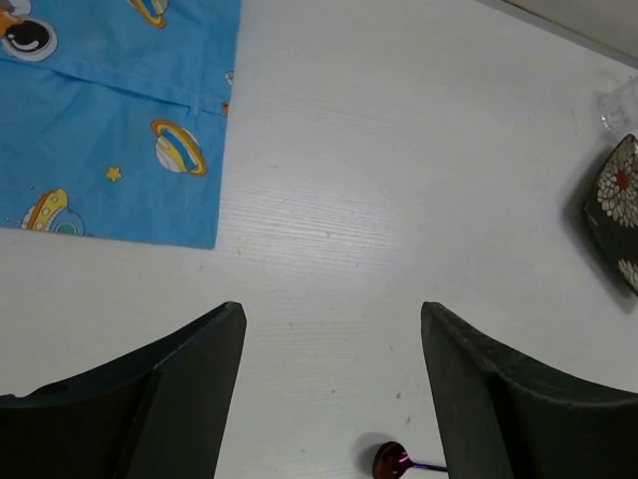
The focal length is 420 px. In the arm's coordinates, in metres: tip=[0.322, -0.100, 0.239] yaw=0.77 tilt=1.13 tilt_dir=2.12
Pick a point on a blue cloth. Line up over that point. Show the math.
Blue cloth: at (115, 86)
Where the gripper would land: (226, 330)
Gap right in the image ≈ -0.101 m
Gap up in the image ≈ 0.196 m
Image right, in the arm's axes = (cos(yaw), sin(yaw)) = (cos(0.77), sin(0.77)) = (0.718, 0.696)
Image up, in the arm's axes = (-sin(yaw), cos(yaw)) = (-0.696, 0.718)
Move = gap right · image right + gap up · image up = -0.101 · (0.718, 0.696) + 0.196 · (-0.696, 0.718) = (-0.209, 0.070) m
New position = tip + move = (0.322, -0.100) + (-0.209, 0.070) = (0.113, -0.030) m
Distance to move = √((-0.209)² + 0.070²) = 0.220 m
Lined up before the move (within 0.02 m)? 0.220 ≥ 0.02, so no
